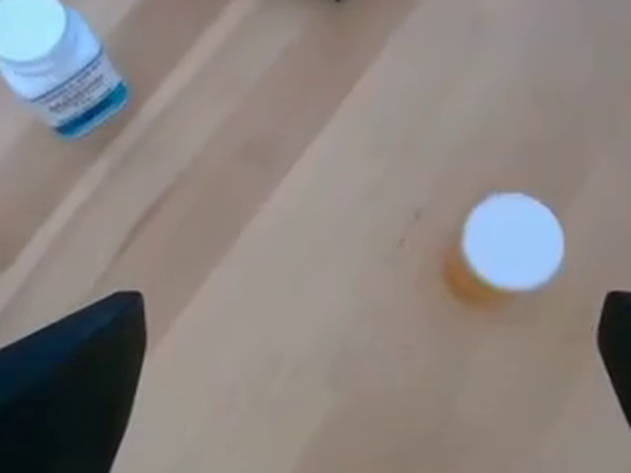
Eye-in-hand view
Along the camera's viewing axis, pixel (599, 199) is 366 mm out.
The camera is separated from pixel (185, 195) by 367 mm.
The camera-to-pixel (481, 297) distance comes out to 329 mm.
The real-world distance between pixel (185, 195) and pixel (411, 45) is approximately 162 mm.
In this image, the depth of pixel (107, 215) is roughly 365 mm.
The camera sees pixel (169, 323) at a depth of 351 mm.
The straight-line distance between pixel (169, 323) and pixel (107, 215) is 72 mm.
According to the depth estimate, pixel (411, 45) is 388 mm from the camera.
